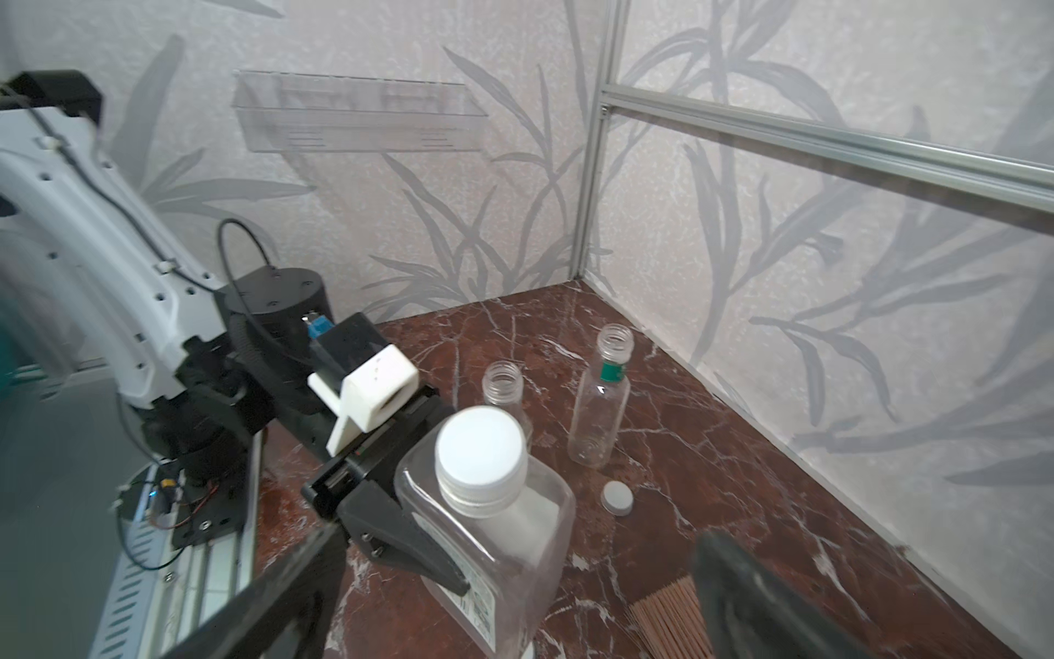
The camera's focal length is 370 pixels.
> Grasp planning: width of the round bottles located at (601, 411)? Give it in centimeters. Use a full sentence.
Width-wise, the round bottles located at (601, 411) comes in at 6.2 cm.
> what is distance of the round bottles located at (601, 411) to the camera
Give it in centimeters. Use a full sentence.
The camera is separated from the round bottles located at (601, 411) by 47.1 cm.
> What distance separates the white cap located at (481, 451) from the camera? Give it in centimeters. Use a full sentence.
From where the picture was taken, the white cap located at (481, 451) is about 15.6 cm away.
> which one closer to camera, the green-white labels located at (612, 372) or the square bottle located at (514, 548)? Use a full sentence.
Weighing the green-white labels located at (612, 372) against the square bottle located at (514, 548) for camera distance, the nearer is the square bottle.
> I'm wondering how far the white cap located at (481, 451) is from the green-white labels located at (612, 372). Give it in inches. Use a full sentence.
From the green-white labels located at (612, 372) to the white cap located at (481, 451) it is 12.4 in.
